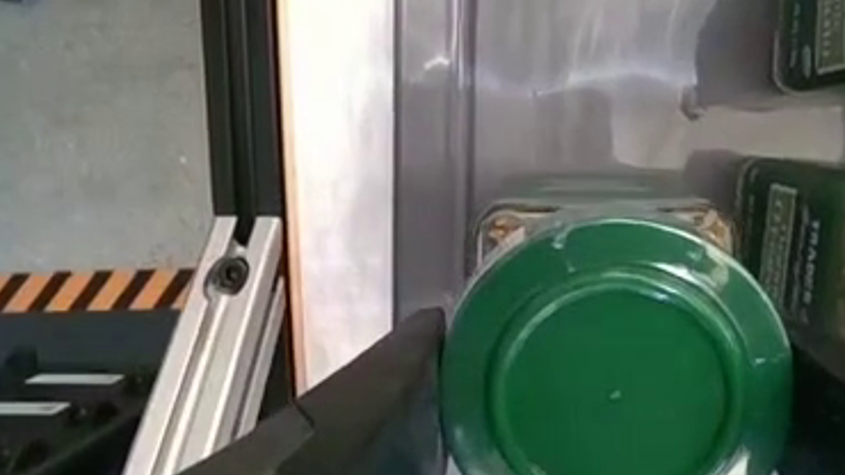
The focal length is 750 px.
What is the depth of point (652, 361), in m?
0.087
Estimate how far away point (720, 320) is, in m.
0.087
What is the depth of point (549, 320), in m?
0.087
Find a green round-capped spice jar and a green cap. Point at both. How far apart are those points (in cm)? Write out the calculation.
Green round-capped spice jar: at (615, 398), depth ≈ 8.8 cm
Green cap: at (480, 398), depth ≈ 8.9 cm
Difference across the image ≈ 1.6 cm
Depth difference = 8.9 - 8.8 = 0.1 cm
Total distance = √(difference across the image² + depth difference²) = √(1.6² + 0.1²) = 1.6 cm
